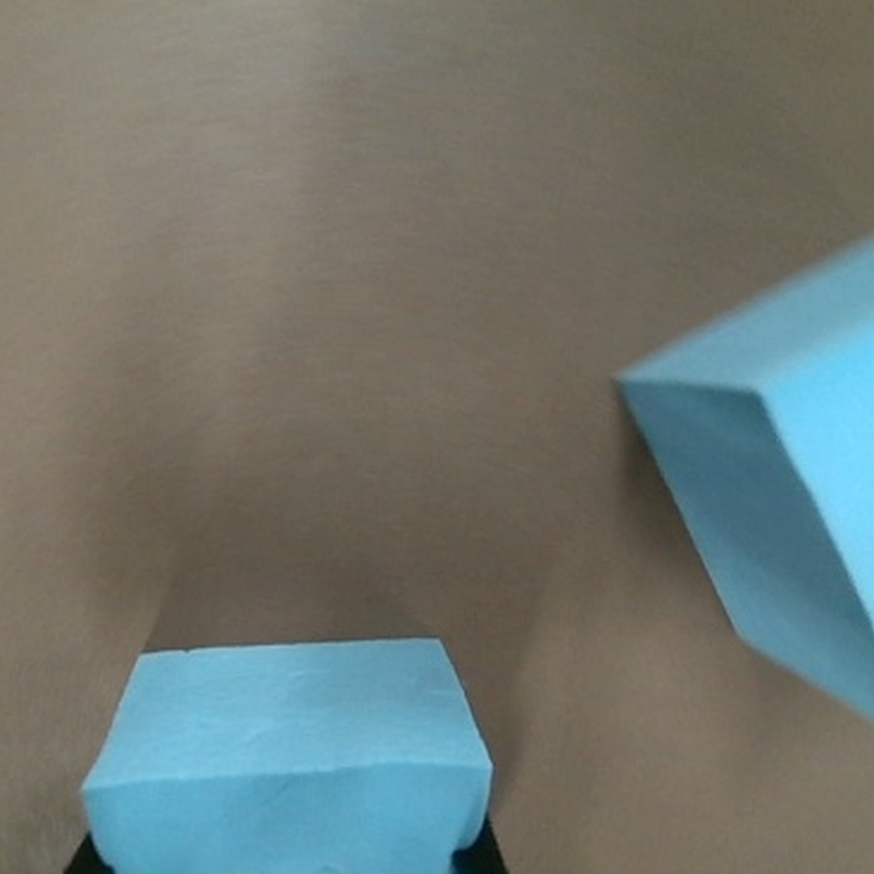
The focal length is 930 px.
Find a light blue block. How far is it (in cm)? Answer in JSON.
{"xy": [284, 796], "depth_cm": 12.9}
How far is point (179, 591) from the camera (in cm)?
18.2
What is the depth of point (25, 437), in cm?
17.5
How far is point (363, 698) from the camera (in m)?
0.152
